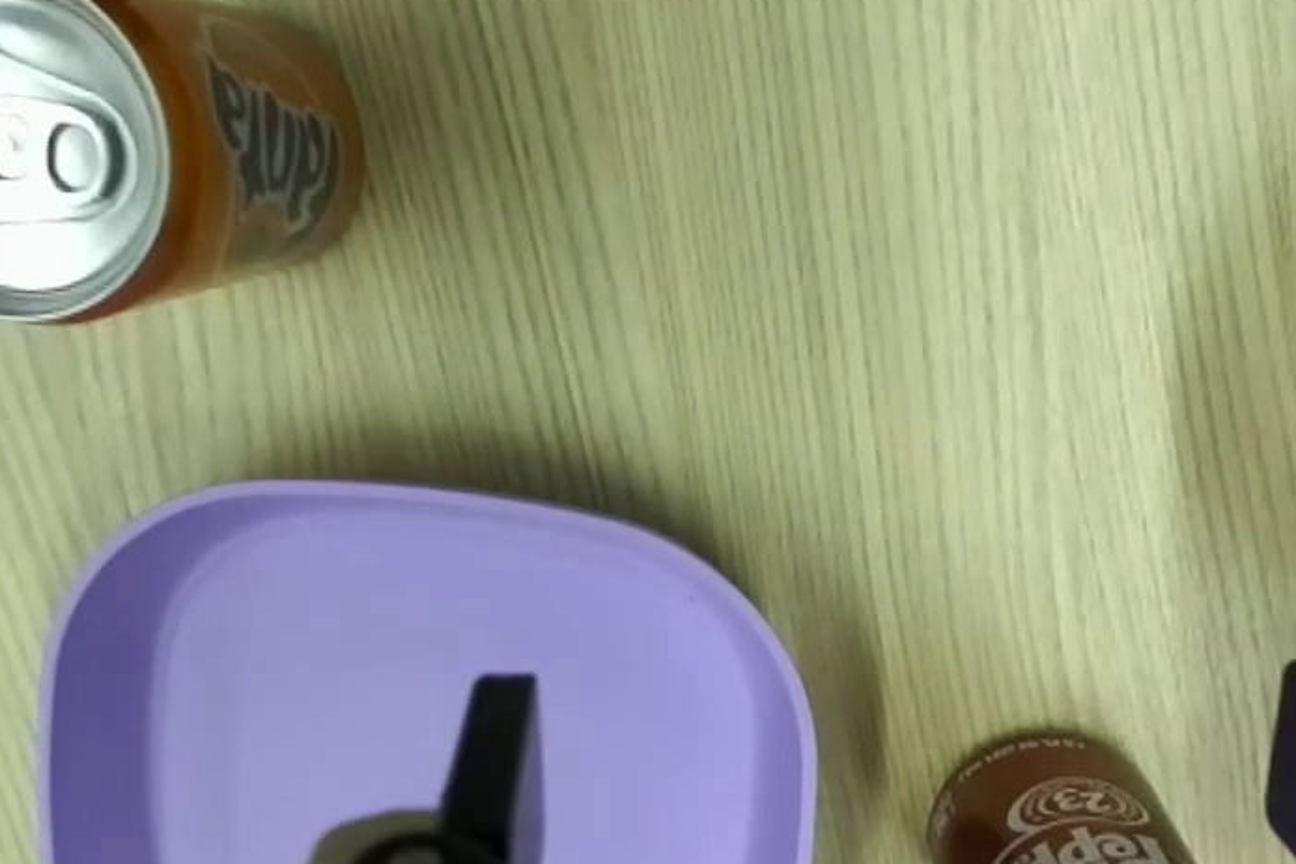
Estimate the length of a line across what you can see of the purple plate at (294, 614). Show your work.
Real size ≈ 18.1 cm
Edge pixels: (45, 684), (813, 768)
Size in the image = √((813 - 45)² + (768 - 684)²) = 773 px
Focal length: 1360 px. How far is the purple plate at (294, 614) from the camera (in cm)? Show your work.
Distance from the camera = focal length × real size / size in the image = 1360 × 18.1 / 773 = 31.8 cm
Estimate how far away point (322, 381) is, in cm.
32.4
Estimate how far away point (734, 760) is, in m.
0.340
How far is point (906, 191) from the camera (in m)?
0.300
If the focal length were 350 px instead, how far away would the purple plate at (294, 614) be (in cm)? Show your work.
Distance from the camera = focal length × real size / size in the image = 350 × 18.1 / 773 = 8.2 cm
